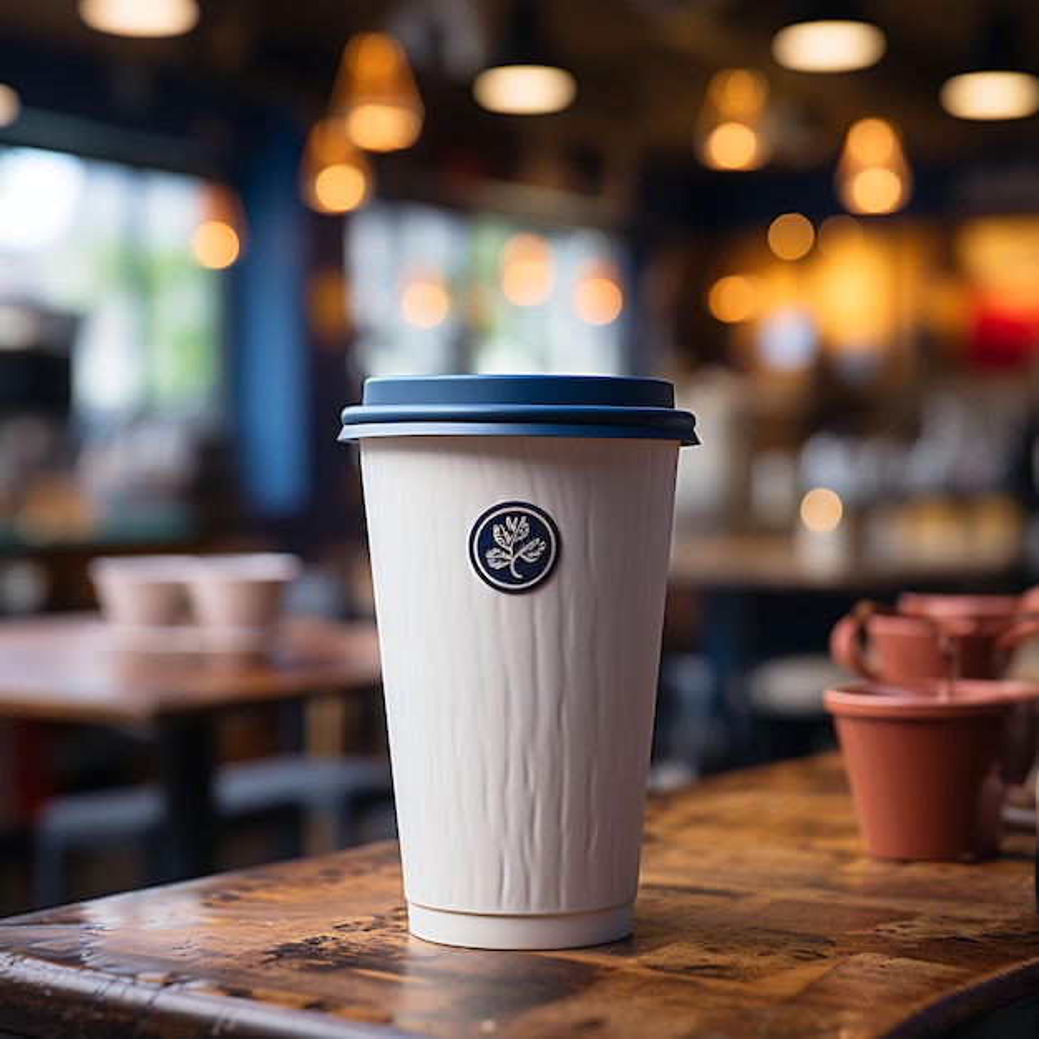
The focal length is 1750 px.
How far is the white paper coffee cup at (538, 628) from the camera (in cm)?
87.2
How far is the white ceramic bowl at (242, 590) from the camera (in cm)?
282.4
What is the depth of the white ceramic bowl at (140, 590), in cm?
287.3
